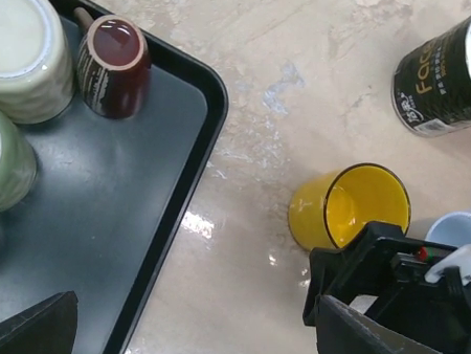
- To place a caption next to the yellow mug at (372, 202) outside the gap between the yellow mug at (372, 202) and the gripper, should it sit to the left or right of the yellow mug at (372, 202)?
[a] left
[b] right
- [b]
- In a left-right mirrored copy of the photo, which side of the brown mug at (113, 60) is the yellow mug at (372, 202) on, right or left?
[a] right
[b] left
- [b]
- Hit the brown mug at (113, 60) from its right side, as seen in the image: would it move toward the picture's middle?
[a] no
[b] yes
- [a]
